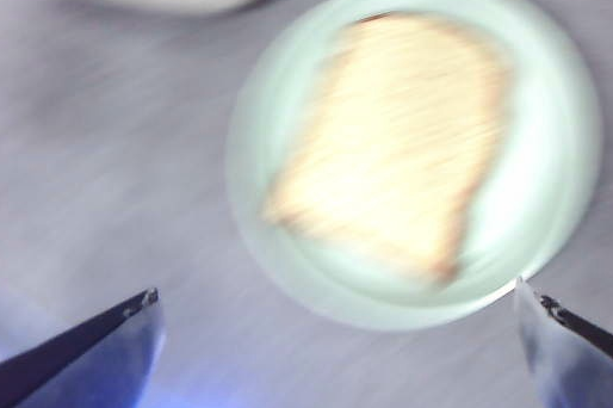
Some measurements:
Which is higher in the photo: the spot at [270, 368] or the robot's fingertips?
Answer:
The robot's fingertips
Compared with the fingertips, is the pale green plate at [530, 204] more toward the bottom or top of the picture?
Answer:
Top
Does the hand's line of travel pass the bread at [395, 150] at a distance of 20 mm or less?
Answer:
No
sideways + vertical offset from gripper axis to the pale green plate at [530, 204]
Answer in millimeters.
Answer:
right by 102, down by 35
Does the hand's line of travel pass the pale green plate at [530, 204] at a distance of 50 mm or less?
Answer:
No
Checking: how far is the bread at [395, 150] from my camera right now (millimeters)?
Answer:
304
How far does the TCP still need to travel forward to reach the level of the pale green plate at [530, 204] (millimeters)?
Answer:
155
